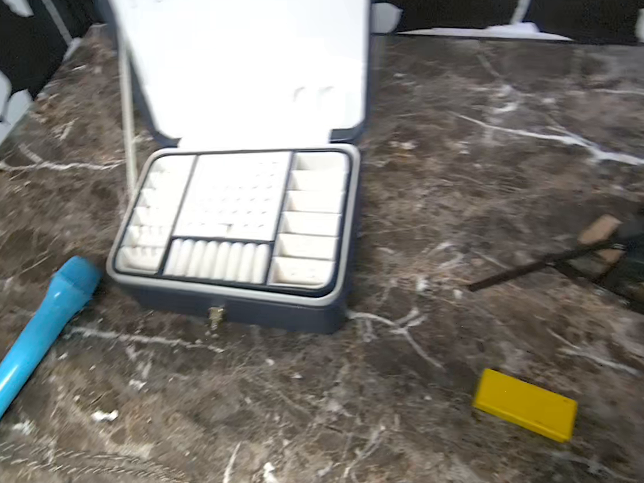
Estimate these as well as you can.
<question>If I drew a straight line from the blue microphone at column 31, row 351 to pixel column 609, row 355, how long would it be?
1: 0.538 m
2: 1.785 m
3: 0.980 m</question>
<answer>1: 0.538 m</answer>
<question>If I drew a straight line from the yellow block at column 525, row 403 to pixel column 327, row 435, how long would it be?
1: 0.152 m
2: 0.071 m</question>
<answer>1: 0.152 m</answer>
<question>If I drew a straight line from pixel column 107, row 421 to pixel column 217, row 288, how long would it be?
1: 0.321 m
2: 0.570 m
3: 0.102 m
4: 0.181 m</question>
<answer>4: 0.181 m</answer>
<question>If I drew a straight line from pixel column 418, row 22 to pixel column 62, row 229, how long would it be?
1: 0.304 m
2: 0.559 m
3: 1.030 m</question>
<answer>2: 0.559 m</answer>
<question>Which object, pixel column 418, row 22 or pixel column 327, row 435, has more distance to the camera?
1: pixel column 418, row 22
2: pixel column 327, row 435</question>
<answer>1: pixel column 418, row 22</answer>
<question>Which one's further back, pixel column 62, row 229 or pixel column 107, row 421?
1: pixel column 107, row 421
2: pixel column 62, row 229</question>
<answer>2: pixel column 62, row 229</answer>
